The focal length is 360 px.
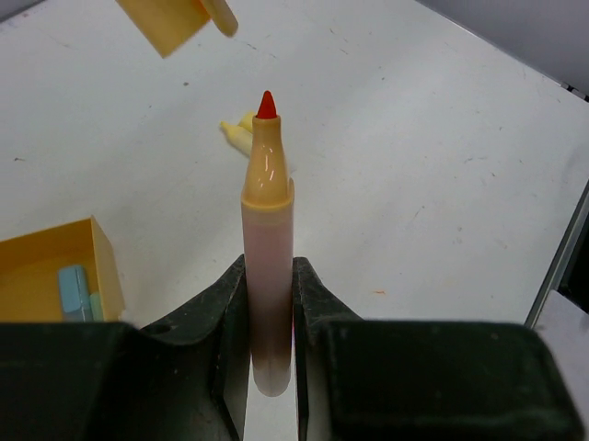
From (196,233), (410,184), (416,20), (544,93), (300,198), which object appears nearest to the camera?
(196,233)

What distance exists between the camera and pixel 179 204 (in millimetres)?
386

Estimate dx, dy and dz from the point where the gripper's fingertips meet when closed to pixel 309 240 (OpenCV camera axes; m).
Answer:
(0.029, 0.001, 0.238)

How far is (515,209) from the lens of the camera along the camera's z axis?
43.5 cm

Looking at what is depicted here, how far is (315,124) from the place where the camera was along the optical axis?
0.45 m

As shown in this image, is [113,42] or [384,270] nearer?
[384,270]

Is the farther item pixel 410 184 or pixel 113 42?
pixel 113 42

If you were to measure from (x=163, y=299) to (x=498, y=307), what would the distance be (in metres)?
0.34

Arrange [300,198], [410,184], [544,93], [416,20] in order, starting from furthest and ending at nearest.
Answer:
[416,20] → [544,93] → [410,184] → [300,198]

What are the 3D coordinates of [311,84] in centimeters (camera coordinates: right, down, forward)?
(3.2, -18.5, 48.1)

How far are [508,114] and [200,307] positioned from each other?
556 millimetres

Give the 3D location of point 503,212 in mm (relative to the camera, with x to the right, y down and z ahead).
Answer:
(261, -13, 432)

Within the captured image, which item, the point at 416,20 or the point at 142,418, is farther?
the point at 416,20

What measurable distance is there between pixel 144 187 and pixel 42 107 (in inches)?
6.42

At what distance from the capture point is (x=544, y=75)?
54.8 cm

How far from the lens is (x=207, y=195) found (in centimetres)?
39.5

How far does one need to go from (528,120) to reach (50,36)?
652mm

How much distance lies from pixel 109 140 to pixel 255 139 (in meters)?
0.38

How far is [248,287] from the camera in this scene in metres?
0.11

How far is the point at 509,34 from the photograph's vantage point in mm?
585

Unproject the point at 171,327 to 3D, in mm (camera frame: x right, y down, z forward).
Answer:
(-24, 22, 76)

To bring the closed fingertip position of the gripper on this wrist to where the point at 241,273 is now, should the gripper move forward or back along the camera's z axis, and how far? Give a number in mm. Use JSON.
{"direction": "back", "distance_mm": 31}

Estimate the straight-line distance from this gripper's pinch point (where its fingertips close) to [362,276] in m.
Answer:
0.25

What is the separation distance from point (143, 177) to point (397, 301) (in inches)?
11.86

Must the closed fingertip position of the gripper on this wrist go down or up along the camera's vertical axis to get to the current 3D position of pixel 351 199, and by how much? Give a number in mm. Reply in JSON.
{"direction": "up", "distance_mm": 44}

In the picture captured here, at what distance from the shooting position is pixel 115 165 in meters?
0.40

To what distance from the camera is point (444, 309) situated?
1.226 ft
